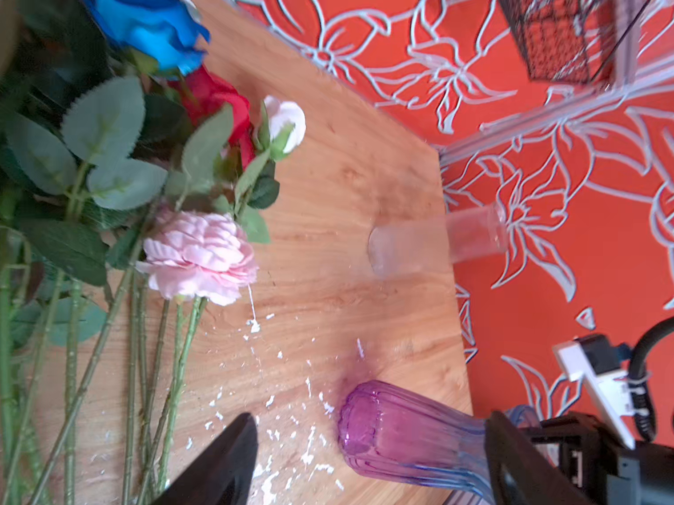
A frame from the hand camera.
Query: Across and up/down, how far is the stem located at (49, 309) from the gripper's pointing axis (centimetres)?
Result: Left: 20.4 cm, down: 2.7 cm.
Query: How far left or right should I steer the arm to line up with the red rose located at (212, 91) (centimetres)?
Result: Left: 11.2 cm.
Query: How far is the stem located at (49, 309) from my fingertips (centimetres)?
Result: 22.8 cm.
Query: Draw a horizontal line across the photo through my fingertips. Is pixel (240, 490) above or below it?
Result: Below.
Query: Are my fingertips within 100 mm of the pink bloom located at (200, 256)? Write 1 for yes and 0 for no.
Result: 0
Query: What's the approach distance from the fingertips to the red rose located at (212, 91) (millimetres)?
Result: 187 mm.
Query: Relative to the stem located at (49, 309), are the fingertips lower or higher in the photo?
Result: Lower.
